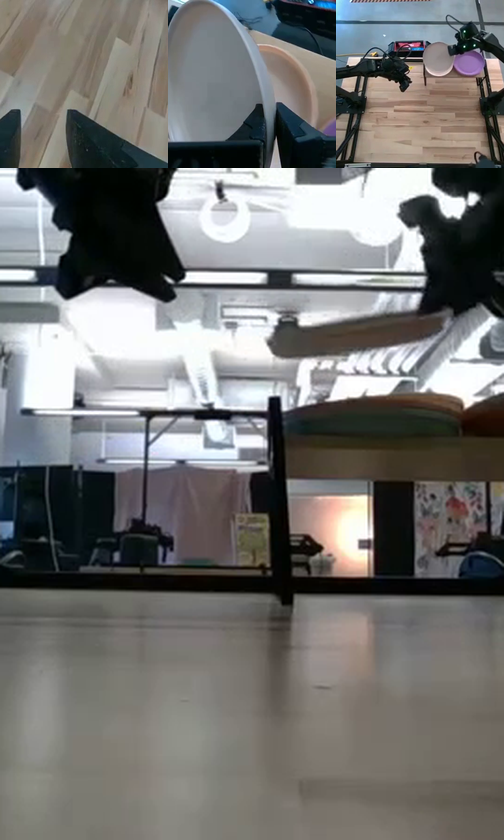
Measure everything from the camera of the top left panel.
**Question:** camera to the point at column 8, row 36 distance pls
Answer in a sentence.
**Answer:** The point at column 8, row 36 has a depth from the camera of 0.379m.

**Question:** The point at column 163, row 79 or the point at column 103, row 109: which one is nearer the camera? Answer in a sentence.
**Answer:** Depth-wise, of the point at column 163, row 79 and the point at column 103, row 109, the nearer is the point at column 103, row 109.

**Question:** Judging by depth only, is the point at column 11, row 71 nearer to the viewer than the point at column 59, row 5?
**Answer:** Yes

